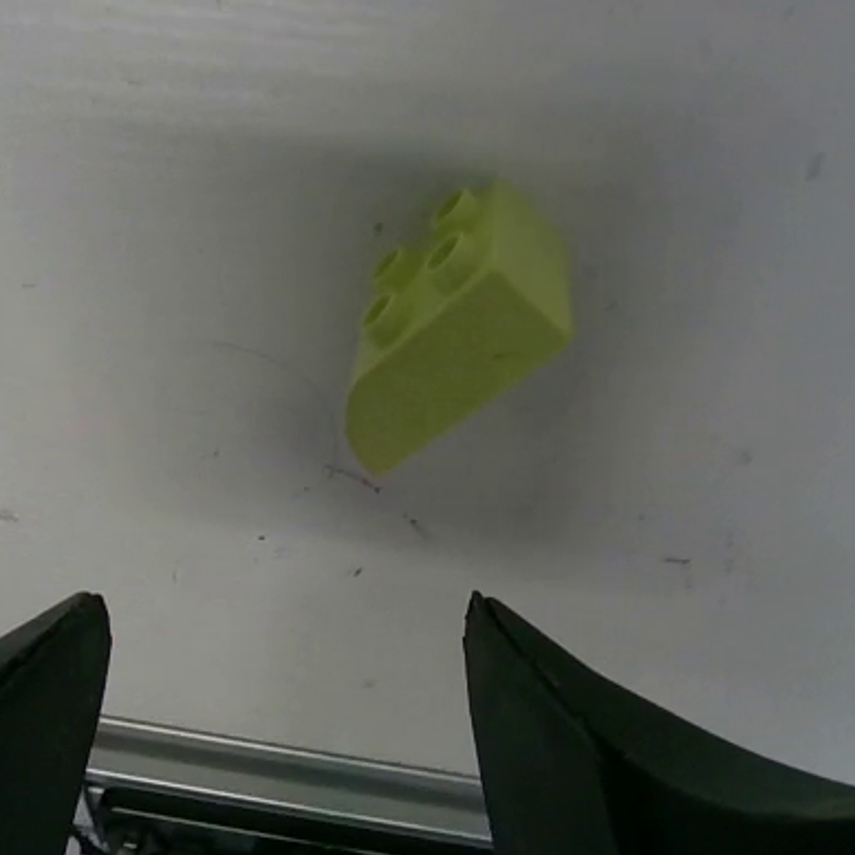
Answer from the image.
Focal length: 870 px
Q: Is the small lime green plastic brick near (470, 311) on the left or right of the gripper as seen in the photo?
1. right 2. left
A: 1. right
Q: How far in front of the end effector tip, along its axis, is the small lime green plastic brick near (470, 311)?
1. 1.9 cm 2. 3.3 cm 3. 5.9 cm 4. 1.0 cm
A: 2. 3.3 cm
